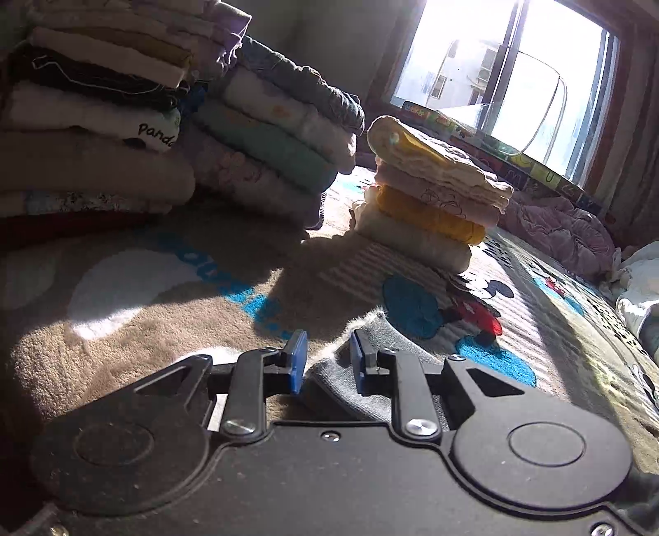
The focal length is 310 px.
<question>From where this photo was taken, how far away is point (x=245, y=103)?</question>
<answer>333 millimetres.</answer>
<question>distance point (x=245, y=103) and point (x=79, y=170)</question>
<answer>217 millimetres.</answer>
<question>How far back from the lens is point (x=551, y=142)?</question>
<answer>1355 millimetres.</answer>
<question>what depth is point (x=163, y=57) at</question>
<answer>193 millimetres.</answer>
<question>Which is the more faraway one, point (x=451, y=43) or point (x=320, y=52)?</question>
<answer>Point (x=320, y=52).</answer>
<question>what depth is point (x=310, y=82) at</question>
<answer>353 millimetres.</answer>
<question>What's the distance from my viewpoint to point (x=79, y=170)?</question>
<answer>192 millimetres.</answer>
